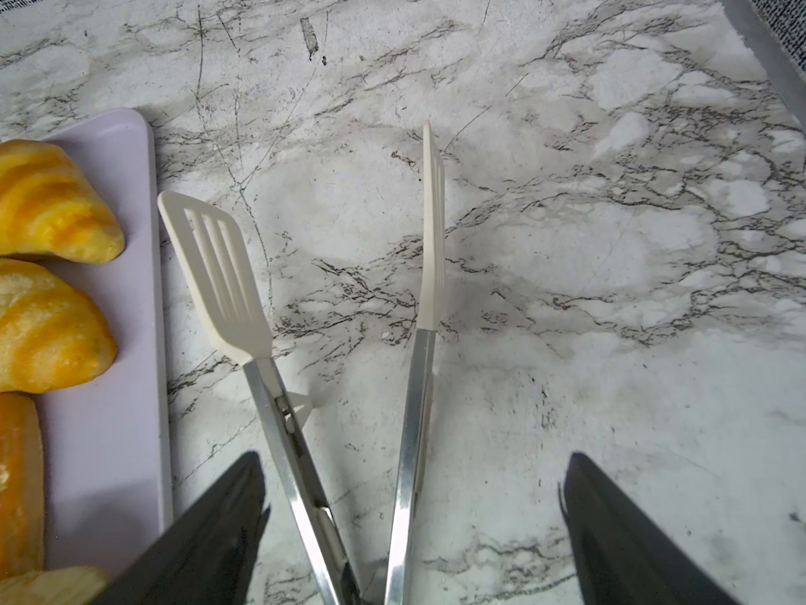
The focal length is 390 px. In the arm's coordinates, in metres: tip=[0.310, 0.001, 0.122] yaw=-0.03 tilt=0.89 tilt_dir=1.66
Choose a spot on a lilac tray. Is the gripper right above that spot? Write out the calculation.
Lilac tray: at (105, 419)
Where the gripper would land: (445, 456)
Gap right in the image ≈ -0.197 m
Gap up in the image ≈ 0.019 m
Image right, in the arm's axes = (cos(yaw), sin(yaw)) = (cos(-0.03), sin(-0.03)) = (1.000, -0.030)
Image up, in the arm's axes = (-sin(yaw), cos(yaw)) = (0.030, 1.000)
Move = gap right × image right + gap up × image up = -0.197 × (1.000, -0.030) + 0.019 × (0.030, 1.000) = (-0.196, 0.025) m
Target = tip + move = (0.310, 0.001) + (-0.196, 0.025) = (0.114, 0.026) m
Length of the move = √((-0.196)² + 0.025²) = 0.198 m
Lined up (within 0.02 m)? 0.198 ≥ 0.02, so no
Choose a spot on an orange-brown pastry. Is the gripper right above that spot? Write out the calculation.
Orange-brown pastry: at (17, 204)
Where the gripper would land: (445, 456)
Gap right in the image ≈ -0.257 m
Gap up in the image ≈ 0.134 m
Image right, in the arm's axes = (cos(yaw), sin(yaw)) = (cos(-0.03), sin(-0.03)) = (1.000, -0.030)
Image up, in the arm's axes = (-sin(yaw), cos(yaw)) = (0.030, 1.000)
Move = gap right × image right + gap up × image up = -0.257 × (1.000, -0.030) + 0.134 × (0.030, 1.000) = (-0.253, 0.142) m
Target = tip + move = (0.310, 0.001) + (-0.253, 0.142) = (0.057, 0.143) m
Length of the move = √((-0.253)² + 0.142²) = 0.290 m
Lined up (within 0.02 m)? 0.290 ≥ 0.02, so no
